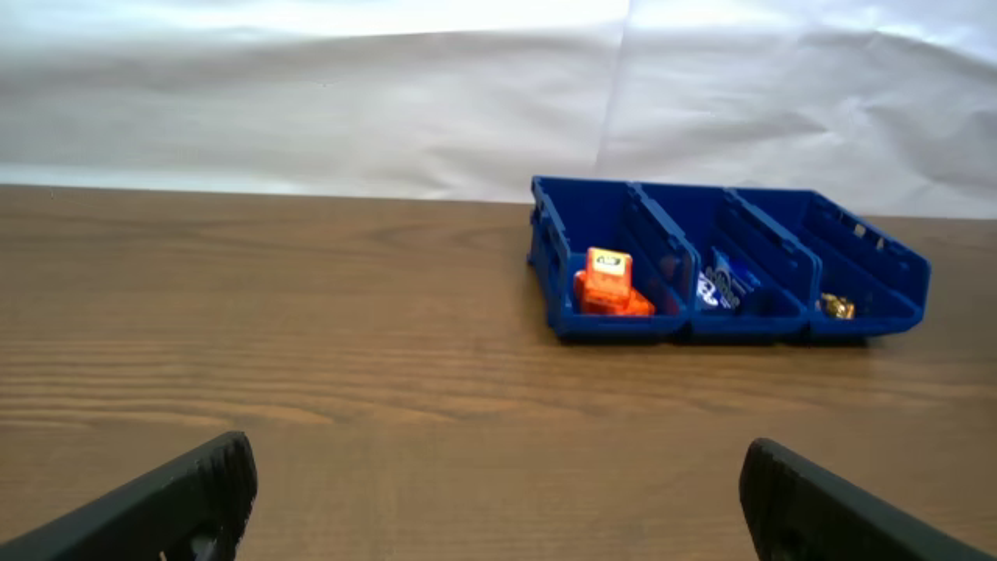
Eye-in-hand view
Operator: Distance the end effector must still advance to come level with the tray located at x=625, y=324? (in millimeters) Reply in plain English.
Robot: 259 millimeters.
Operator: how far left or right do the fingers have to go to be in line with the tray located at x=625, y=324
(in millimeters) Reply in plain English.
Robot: 86 millimeters to the right to line up with the tray located at x=625, y=324.
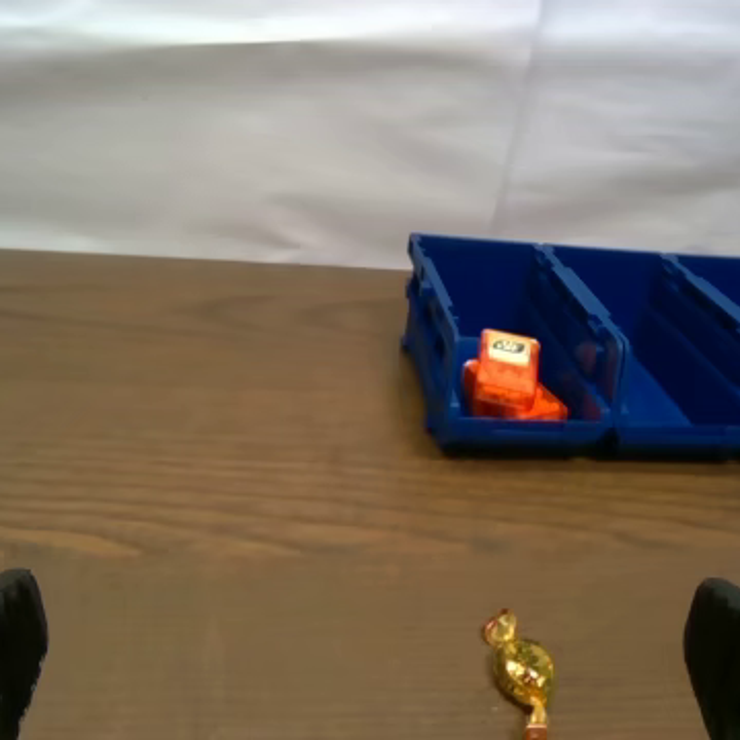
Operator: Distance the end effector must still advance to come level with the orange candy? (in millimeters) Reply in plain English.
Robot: 285 millimeters.
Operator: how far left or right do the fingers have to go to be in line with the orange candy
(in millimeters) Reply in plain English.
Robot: 73 millimeters to the right to line up with the orange candy.
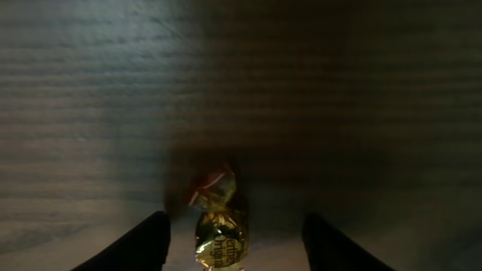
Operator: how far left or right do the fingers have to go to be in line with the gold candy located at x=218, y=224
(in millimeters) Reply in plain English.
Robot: 7 millimeters to the left to line up with the gold candy located at x=218, y=224.
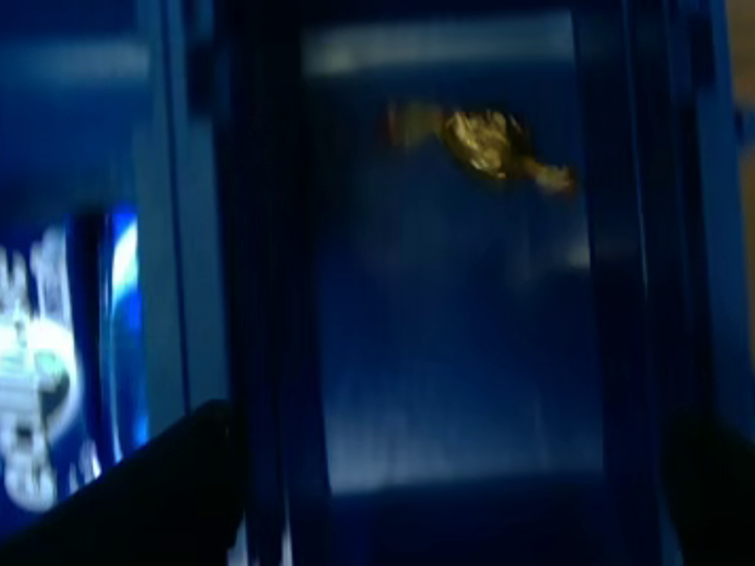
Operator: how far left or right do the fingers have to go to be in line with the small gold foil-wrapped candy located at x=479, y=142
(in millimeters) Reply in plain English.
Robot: 2 millimeters to the right to line up with the small gold foil-wrapped candy located at x=479, y=142.
